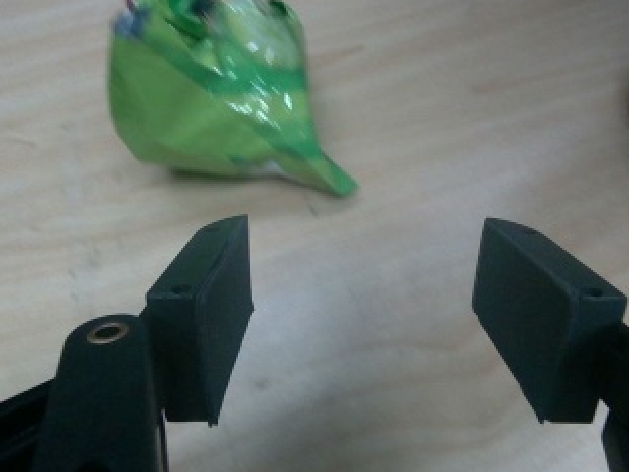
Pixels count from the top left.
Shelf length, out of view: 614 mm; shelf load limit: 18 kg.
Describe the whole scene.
A crumpled, glossy green wrapper rests on a light wood-grain surface near the top of the view. Two dark gripper jaws reach in from the left and right with an empty gap between them. A small part of something dark is just visible at the right edge.

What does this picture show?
It shows an open black gripper over a light wood surface with a shiny green wrapper beyond it.

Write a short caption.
A crumpled green wrapper lies on a pale wooden surface beyond two dark gripper jaws.

Give me the range from the camera to point 394,307. Report lengths in inches. Reply in plain English.
6.1 in or so.

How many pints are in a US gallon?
There are 8 US pints in a US gallon.

From the camera, how far is point 99,279, in inches? Reply in plain English.
Somewhere near 6.7 in.

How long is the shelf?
The shelf is 614 mm long.

